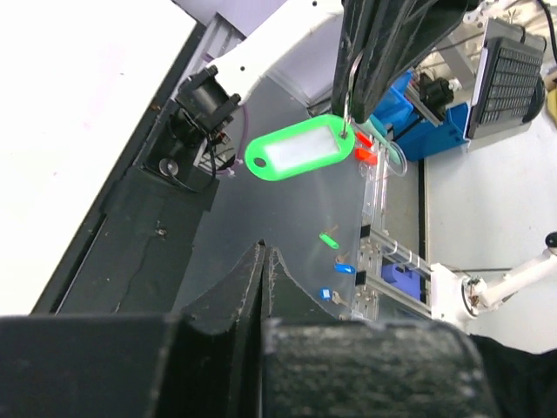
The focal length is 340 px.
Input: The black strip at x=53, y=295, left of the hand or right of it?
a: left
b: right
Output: a
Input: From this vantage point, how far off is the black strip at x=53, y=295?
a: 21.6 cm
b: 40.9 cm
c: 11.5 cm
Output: b
